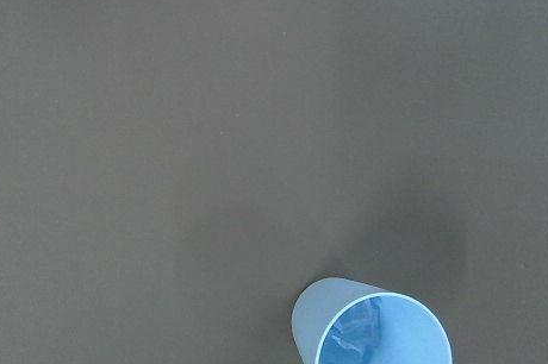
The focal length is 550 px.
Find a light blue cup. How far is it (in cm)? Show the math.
Position in the image: (408, 351)
Opposite edges: (293, 331), (443, 331)
Span in pixels = 443 - 293 = 150 px
Actual span ≈ 8.7 cm
Distance from the camera = focal length × actual span / span in pixels = 550 × 8.7 / 150 = 31.9 cm
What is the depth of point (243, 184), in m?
0.373
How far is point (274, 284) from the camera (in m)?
0.370
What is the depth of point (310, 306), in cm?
34.0
